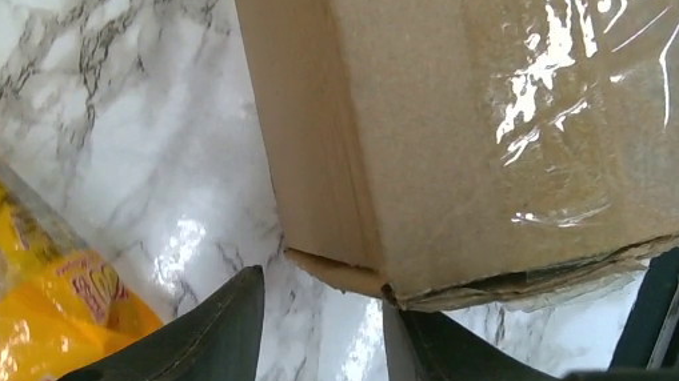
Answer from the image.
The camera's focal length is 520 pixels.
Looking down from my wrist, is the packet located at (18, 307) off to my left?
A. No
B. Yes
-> B.
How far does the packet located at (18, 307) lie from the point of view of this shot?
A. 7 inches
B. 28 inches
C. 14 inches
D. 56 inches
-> A.
